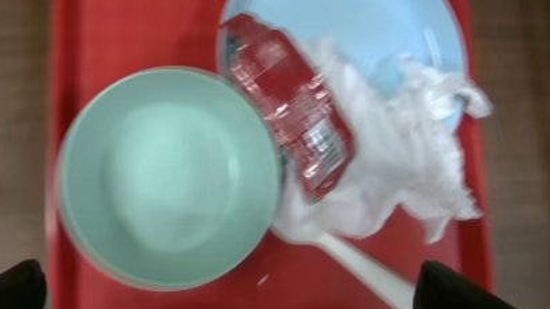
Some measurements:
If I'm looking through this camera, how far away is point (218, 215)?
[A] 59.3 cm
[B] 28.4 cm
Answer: B
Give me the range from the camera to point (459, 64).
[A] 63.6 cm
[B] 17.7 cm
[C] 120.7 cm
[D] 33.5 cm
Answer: D
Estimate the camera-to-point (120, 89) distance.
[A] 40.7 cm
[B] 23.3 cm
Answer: B
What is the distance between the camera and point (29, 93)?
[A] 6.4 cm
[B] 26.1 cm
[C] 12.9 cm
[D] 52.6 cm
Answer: B
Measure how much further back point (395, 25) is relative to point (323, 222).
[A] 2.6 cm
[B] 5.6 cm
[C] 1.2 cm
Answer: B
